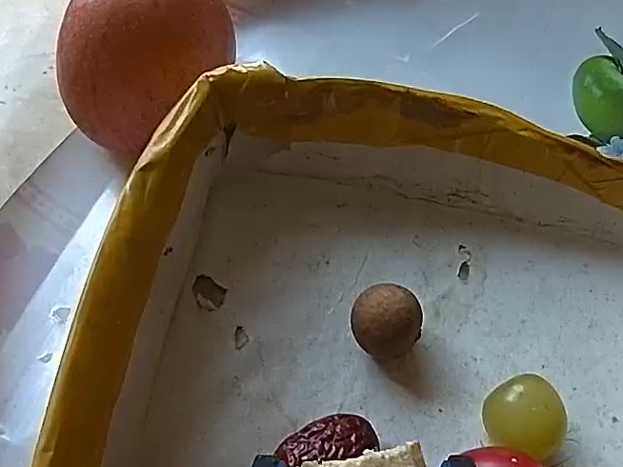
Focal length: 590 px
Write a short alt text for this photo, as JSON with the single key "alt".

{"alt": "Small fruits in a worn white box with yellow-brown tape along its rim, with a large reddish round fruit outside it"}

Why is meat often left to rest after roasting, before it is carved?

Resting helps the meat keep its juices when it is cut.

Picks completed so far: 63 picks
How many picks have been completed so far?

So far, 63 picks have been completed.

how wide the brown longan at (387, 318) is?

2.2 centimeters

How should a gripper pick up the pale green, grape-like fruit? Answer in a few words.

Gently, with a light squeeze

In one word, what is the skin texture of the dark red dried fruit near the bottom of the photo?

Wrinkled

